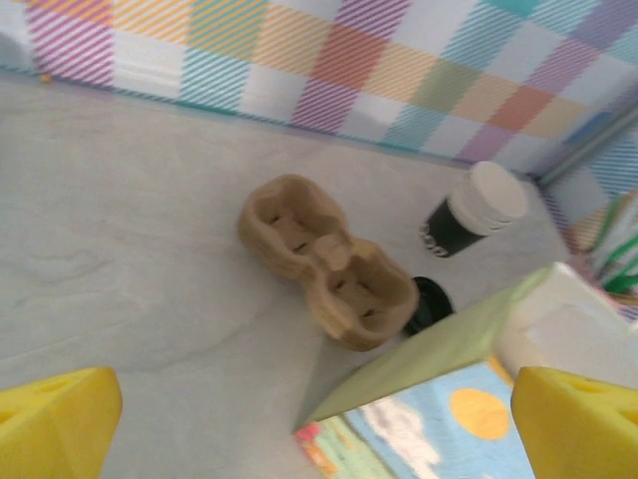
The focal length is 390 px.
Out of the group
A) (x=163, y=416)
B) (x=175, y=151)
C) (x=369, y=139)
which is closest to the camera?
(x=163, y=416)

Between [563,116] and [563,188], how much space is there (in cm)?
18.2

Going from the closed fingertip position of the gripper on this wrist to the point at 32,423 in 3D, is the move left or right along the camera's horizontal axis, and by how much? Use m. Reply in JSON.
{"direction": "left", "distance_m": 0.049}

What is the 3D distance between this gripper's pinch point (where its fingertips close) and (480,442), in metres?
0.16

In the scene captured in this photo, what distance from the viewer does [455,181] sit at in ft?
2.37

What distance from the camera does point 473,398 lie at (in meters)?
0.20

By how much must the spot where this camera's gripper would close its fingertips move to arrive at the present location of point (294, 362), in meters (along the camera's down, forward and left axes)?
(0.098, 0.334, 0.021)

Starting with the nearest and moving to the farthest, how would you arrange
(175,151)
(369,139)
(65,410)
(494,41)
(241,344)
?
1. (65,410)
2. (241,344)
3. (175,151)
4. (494,41)
5. (369,139)

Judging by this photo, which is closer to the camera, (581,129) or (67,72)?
(67,72)

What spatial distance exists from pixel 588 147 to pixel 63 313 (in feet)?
3.05

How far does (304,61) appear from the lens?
0.55 meters

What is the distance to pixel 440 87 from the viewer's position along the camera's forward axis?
63.0 cm

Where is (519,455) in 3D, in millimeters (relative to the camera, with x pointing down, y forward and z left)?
(106, 190, -102)

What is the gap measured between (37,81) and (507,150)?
811mm

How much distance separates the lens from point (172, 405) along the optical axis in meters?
0.36

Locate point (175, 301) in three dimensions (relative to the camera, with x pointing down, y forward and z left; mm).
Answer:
(64, 412, 145)

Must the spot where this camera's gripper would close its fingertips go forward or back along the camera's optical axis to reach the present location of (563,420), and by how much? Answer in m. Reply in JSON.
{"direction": "back", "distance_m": 0.017}

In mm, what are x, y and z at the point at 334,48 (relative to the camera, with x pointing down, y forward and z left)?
(-268, 543, -29)

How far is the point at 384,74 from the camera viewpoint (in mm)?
593

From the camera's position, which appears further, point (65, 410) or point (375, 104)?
point (375, 104)

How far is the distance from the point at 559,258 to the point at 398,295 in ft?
1.54

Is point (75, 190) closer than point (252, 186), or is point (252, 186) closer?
point (75, 190)

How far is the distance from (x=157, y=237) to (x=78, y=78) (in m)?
0.27

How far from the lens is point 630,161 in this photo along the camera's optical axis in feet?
2.42

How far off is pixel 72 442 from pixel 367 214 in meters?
0.53

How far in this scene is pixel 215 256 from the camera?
457mm

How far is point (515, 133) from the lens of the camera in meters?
0.75
